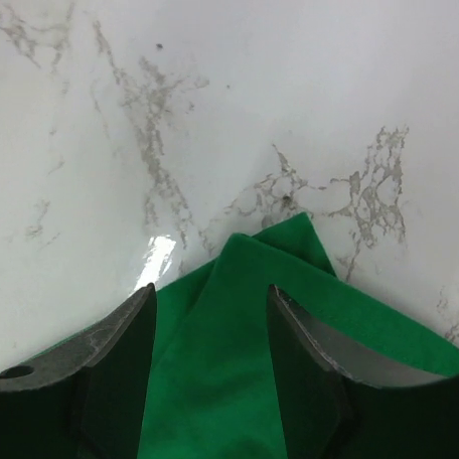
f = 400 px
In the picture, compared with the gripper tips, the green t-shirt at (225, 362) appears lower.
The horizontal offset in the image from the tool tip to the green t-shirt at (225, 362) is 0.7 cm right.
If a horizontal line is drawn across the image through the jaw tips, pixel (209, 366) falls below it.
